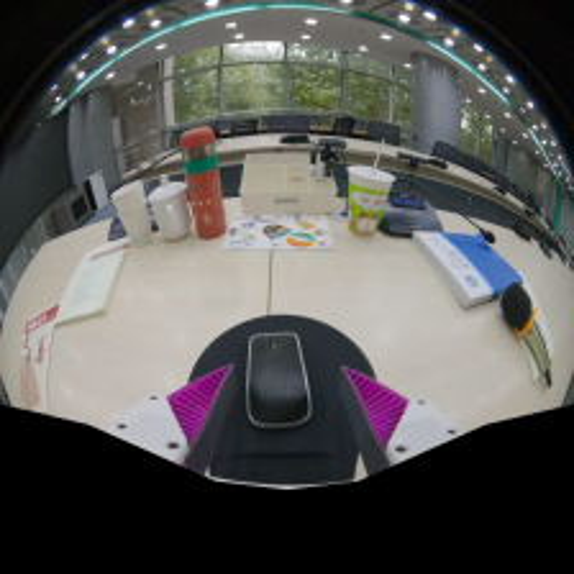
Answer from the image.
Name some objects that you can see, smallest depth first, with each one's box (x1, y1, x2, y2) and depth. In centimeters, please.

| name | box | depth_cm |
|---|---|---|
| black mouse pad | [190, 315, 374, 484] | 17.0 |
| black computer mouse | [246, 333, 310, 428] | 20.4 |
| red thermos bottle | [179, 126, 226, 238] | 30.5 |
| green paper cup | [348, 167, 395, 236] | 34.7 |
| white ceramic mug | [149, 182, 190, 241] | 36.1 |
| white paper cup | [120, 205, 151, 246] | 39.7 |
| black computer mouse | [379, 218, 413, 238] | 44.6 |
| colorful sticker sheet | [223, 215, 333, 249] | 45.0 |
| beige box | [241, 151, 336, 215] | 49.3 |
| black desk microphone | [395, 151, 495, 243] | 127.7 |

